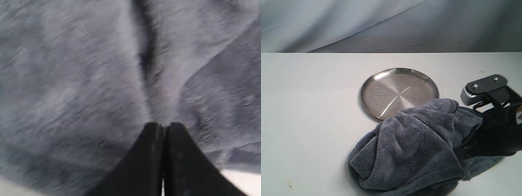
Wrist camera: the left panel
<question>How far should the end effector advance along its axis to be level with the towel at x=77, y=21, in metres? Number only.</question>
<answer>0.049</answer>
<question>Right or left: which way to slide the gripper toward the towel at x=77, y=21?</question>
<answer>left</answer>
